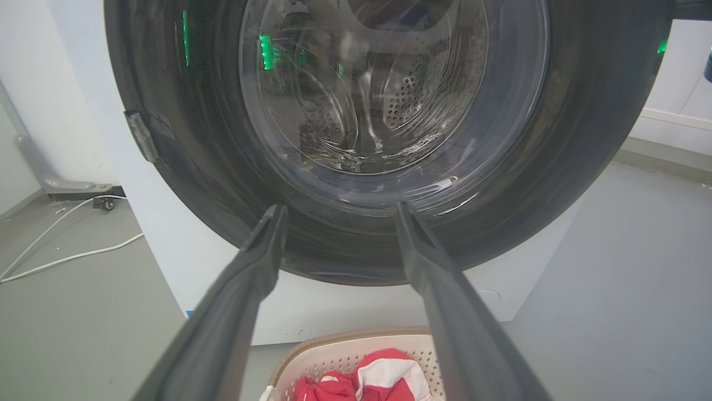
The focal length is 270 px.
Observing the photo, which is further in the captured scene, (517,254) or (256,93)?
(517,254)

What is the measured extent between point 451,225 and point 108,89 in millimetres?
389

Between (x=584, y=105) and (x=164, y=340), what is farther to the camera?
(x=164, y=340)

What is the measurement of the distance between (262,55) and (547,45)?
0.285m

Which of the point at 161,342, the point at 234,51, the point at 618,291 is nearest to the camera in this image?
the point at 234,51

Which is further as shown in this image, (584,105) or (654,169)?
(654,169)

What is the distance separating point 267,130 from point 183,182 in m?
0.100

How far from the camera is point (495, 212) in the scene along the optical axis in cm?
33.9

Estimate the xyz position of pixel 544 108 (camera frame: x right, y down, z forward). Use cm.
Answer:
(20.5, -9.1, 29.0)

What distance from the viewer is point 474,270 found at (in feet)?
1.447

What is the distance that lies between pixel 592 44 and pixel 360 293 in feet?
1.359

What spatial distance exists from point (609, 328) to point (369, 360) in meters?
0.558

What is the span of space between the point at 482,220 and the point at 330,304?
270 millimetres

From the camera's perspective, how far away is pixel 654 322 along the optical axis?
577 millimetres

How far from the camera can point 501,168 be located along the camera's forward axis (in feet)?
1.079

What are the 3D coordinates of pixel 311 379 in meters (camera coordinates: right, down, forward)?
(-0.061, 0.268, 0.392)

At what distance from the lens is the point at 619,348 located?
20.81 inches

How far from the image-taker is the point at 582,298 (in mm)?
635

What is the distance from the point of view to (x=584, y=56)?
0.821 feet

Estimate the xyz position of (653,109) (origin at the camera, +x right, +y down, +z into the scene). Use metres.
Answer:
(1.540, -0.430, 1.323)

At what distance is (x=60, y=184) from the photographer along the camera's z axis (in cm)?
87.0

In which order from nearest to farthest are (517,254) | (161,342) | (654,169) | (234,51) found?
1. (234,51)
2. (517,254)
3. (161,342)
4. (654,169)

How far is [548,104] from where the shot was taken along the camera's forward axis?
0.287m
